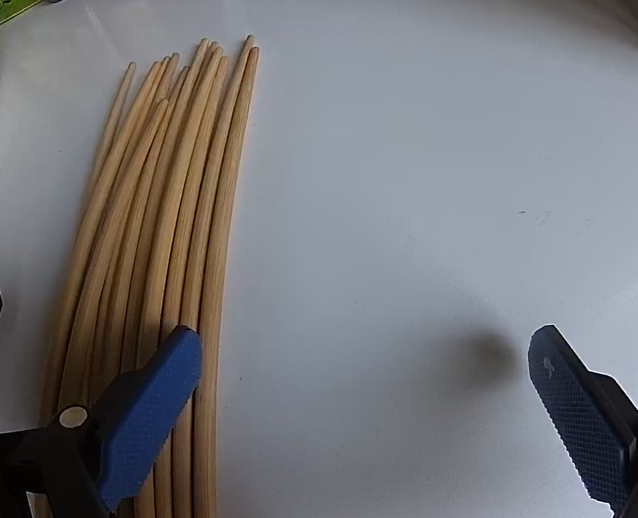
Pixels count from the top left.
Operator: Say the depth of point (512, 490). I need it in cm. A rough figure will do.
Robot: 10
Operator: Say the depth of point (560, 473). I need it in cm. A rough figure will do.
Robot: 10
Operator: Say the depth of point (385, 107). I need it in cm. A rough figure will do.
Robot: 16
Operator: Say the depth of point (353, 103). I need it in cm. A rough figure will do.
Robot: 16
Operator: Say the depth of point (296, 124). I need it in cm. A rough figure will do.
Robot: 16
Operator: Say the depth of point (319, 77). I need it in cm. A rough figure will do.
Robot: 17
